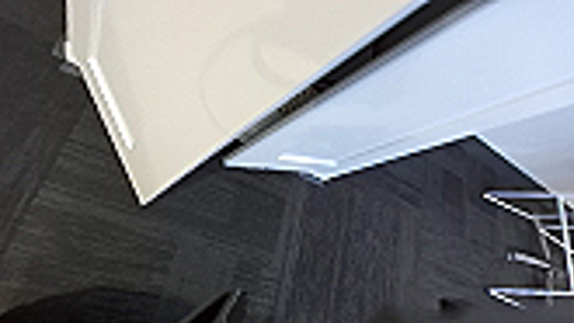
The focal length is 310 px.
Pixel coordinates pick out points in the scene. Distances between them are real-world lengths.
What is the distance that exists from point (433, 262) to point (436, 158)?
0.499 metres

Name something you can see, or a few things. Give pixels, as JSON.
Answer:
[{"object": "wardrobe doors", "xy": [220, 71]}]

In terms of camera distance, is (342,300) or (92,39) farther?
(342,300)

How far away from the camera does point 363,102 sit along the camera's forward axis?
0.513 metres

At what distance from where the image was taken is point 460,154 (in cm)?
164.5

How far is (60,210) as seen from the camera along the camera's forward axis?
25.24 inches

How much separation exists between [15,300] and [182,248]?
0.324 metres

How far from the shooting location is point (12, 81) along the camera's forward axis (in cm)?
64.3

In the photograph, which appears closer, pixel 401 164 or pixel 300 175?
pixel 300 175

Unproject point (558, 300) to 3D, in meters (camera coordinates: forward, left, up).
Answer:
(1.831, -1.602, -0.823)

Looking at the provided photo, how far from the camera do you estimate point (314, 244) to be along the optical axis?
98.7 cm

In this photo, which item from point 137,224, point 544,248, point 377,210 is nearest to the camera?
point 137,224

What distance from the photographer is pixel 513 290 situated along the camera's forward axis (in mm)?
1508

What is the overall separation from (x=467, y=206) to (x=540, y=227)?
2.814ft

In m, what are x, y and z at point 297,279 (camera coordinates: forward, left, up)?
(0.922, -0.031, -0.355)

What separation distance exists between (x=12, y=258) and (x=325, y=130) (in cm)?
65.4

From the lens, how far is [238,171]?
0.904m

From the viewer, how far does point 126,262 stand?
68.7 centimetres
